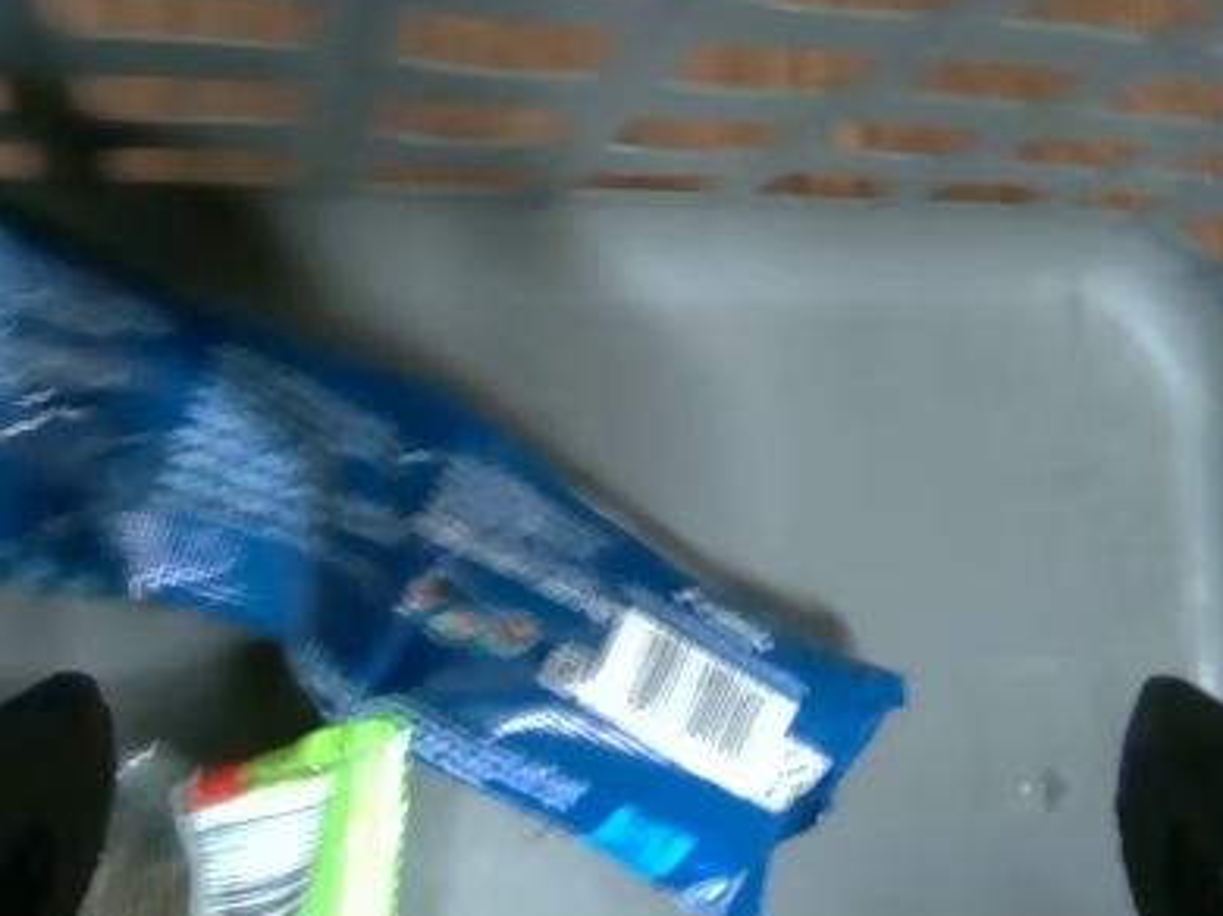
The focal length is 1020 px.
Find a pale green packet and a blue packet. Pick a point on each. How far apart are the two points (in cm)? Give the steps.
Pale green packet: pixel (290, 817), depth ≈ 15.0 cm
Blue packet: pixel (101, 440), depth ≈ 14.3 cm
Difference in the image plane ≈ 6.1 cm
Depth difference = 15.0 − 14.3 = 0.7 cm
Total distance = √(difference in the image plane² + depth difference²) = √(6.1² + 0.7²) = 6.1 cm
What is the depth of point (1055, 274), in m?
0.229
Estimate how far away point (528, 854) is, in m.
0.191
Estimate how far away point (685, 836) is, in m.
0.173
